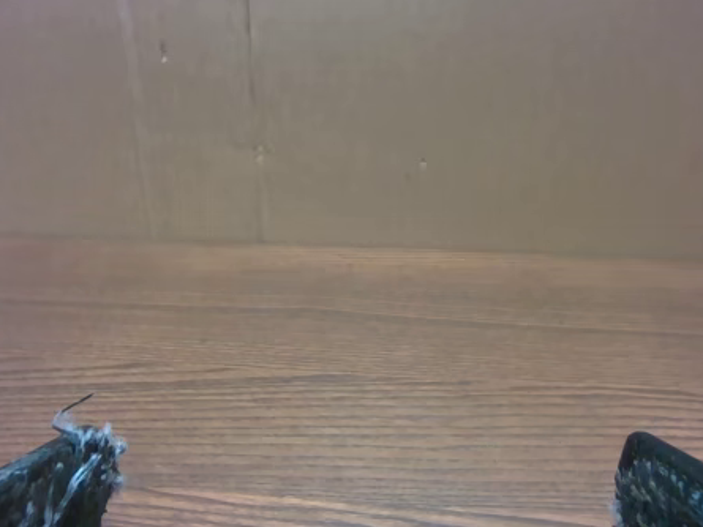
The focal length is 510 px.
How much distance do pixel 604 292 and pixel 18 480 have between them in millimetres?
550

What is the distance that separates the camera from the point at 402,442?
34.3cm

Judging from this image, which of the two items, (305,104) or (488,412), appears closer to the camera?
(488,412)

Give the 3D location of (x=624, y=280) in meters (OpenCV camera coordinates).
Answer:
(0.301, 0.018, 0.551)

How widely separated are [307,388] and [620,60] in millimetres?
458

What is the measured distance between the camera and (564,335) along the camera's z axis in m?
0.456

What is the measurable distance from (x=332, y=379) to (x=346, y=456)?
8.1cm

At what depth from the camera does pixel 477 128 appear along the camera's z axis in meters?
0.567

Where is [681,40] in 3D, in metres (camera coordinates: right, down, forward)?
(0.337, -0.228, 0.507)

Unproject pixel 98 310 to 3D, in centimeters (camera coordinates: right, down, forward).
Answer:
(-24.6, 4.6, 50.8)

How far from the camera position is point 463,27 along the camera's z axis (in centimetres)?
52.9

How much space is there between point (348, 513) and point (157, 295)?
331mm

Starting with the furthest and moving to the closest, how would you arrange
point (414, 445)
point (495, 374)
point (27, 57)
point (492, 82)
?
point (27, 57) > point (492, 82) > point (495, 374) > point (414, 445)

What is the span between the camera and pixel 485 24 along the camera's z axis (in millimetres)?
525

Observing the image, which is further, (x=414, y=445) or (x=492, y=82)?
(x=492, y=82)

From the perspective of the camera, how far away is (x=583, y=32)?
20.32 inches

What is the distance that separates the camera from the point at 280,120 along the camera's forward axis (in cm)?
59.0

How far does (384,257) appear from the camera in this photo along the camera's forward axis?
609 millimetres

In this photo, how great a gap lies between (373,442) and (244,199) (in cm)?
38.0

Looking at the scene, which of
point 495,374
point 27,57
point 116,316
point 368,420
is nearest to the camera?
point 368,420

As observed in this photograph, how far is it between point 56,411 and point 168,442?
97 millimetres

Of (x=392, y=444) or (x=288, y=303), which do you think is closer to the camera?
(x=392, y=444)

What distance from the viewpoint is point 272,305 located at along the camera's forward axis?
0.514 m
